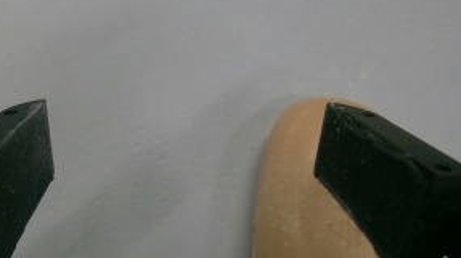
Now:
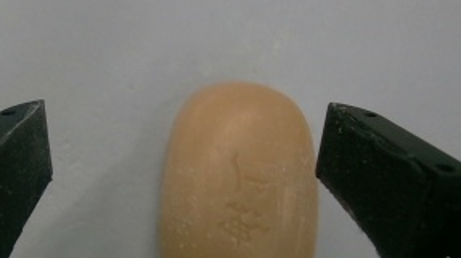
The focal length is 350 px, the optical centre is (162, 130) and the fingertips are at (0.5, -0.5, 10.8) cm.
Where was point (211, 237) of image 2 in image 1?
[319, 238]
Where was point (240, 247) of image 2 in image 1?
[349, 252]
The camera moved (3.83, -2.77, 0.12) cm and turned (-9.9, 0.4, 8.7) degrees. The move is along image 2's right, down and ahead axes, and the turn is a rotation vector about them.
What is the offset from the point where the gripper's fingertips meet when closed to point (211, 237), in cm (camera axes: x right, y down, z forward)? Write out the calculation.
Same point in image 1: (319, 238)
Lens distortion: small
Corrected for the turn = (319, 238) rotated by (9.9, -0.4, -8.7) degrees = (321, 151)
Shift in x = 321 − 211 = 110 px
Pixels from centre = 321 − 162 = 159 px
Depth = (focal length × move right − pixels from centre × move ahead) ÷ shift = (350 × 3.83 − 159 × 0.12) ÷ 110 = (1340.5 − 19.08) ÷ 110 = 1321.42 ÷ 110 = 12.0 cm
Right of the camera = (x − centre x) × depth ÷ focal length = (211 − 162) × 12.0 ÷ 350 = 1.7 cm
Down from the camera = (y − centre y) × depth ÷ focal length = (237 − 130) × 12.0 ÷ 350 = 3.7 cm
Offset = (right, down, depth) − fingertips = (1.7, 3.7, 12.0) − (0.5, -0.5, 10.8) = (1.2, 4.2, 1.2) cm
Would closing now pinch that exact spot? no
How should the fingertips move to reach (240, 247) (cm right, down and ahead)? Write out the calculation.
Same point in image 1: (349, 252)
Lens distortion: small
Corrected for the turn = (349, 252) rotated by (9.9, -0.4, -8.7) degrees = (350, 160)
Shift in x = 350 − 240 = 110 px
Pixels from centre = 350 − 162 = 188 px
Depth = (focal length × move right − pixels from centre × move ahead) ÷ shift = (350 × 3.83 − 188 × 0.12) ÷ 110 = (1340.5 − 22.56) ÷ 110 = 1317.94 ÷ 110 = 12.0 cm
Right of the camera = (x − centre x) × depth ÷ focal length = (240 − 162) × 12.0 ÷ 350 = 2.7 cm
Down from the camera = (y − centre y) × depth ÷ focal length = (247 − 130) × 12.0 ÷ 350 = 4.0 cm
Offset = (right, down, depth) − fingertips = (2.7, 4.0, 12.0) − (0.5, -0.5, 10.8) = (2.2, 4.5, 1.2) cm
Would closing now pinch that exact spot? no
